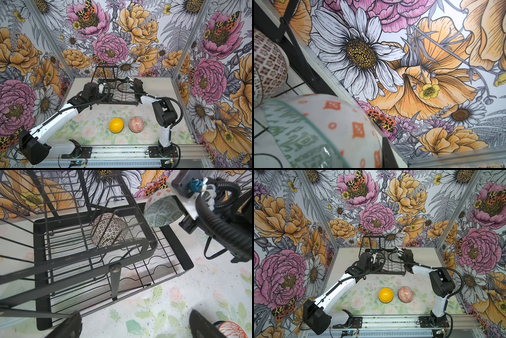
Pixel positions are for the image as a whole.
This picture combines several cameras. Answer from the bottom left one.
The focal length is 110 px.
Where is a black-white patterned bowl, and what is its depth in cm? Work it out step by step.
Position in the image: (108, 231)
Edge pixels: (91, 233), (126, 223)
Size in the image = √((126 - 91)² + (233 - 223)²) = 36 px
Physical size ≈ 10.8 cm
Distance = focal length · physical size / size in the image = 110 · 10.8 / 36 = 33.0 cm
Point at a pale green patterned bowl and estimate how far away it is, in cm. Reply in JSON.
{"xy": [161, 211], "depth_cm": 32.0}
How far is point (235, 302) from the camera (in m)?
0.387
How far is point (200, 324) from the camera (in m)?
0.083
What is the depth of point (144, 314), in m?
0.321
